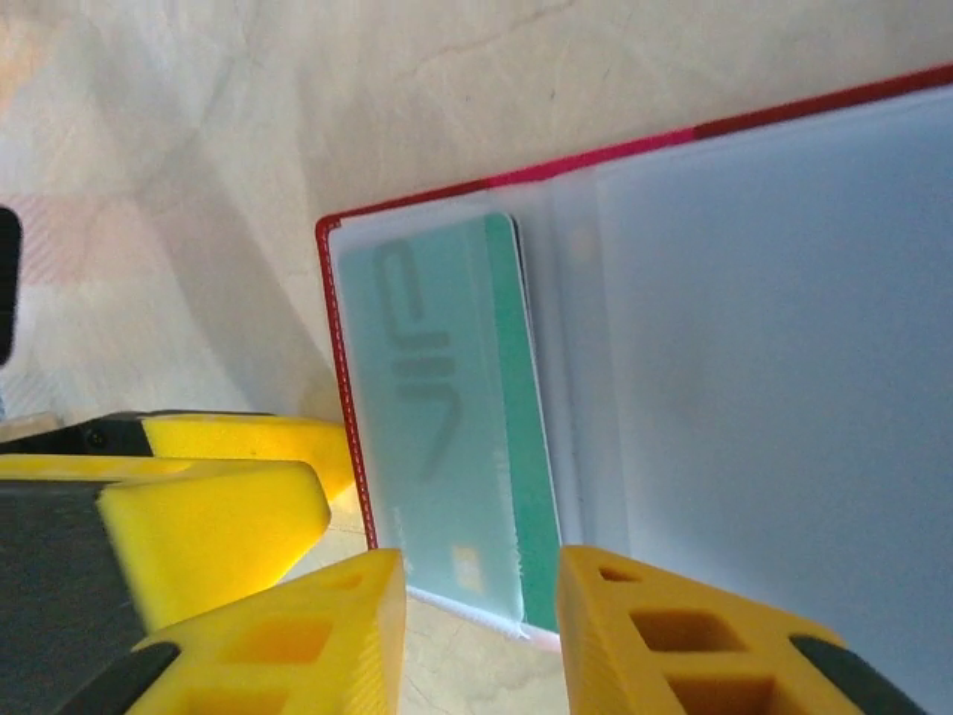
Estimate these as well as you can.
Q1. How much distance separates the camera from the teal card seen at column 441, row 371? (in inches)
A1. About 5.4 in

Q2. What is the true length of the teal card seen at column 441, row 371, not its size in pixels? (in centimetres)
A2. About 9.2 cm

